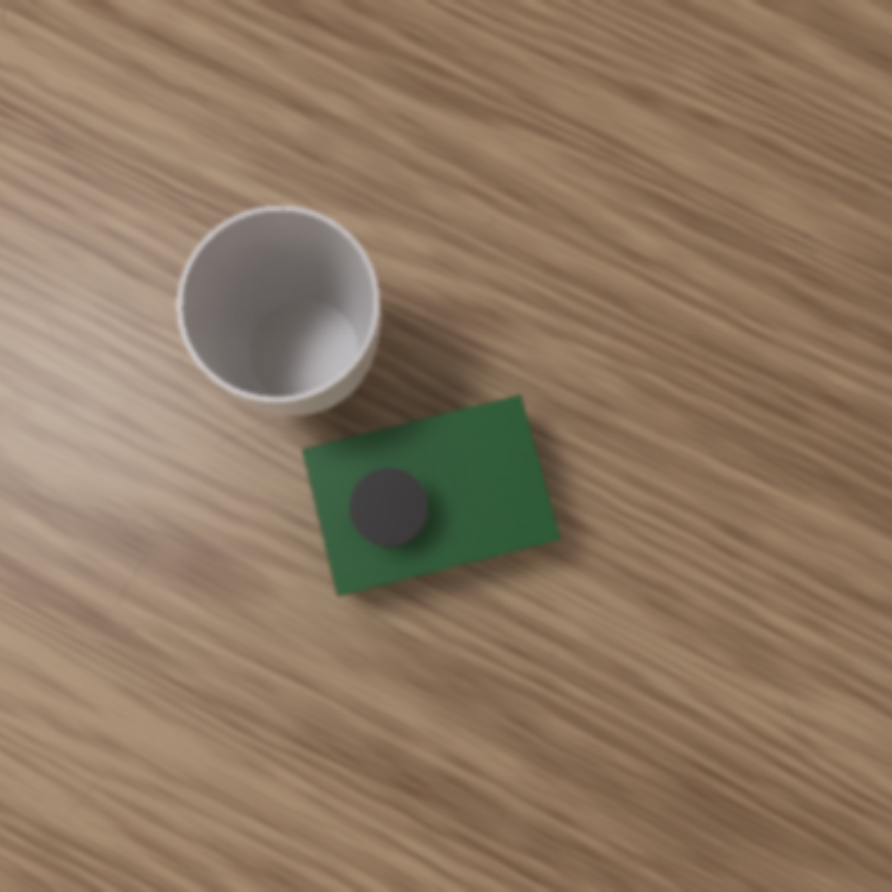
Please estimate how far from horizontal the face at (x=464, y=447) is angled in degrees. Approx. 0°
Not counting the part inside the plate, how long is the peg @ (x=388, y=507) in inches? Approx. 0.5 in
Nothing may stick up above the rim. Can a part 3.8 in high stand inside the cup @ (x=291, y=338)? No
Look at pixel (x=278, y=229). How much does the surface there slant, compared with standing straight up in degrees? Approx. 2°
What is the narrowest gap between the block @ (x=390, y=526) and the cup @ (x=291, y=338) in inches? Approx. 0.5 in
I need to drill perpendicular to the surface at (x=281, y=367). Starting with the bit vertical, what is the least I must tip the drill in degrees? Approx. 0°
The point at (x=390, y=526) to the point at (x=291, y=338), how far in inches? Approx. 3.6 in
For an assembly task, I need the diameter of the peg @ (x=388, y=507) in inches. Approx. 1.1 in
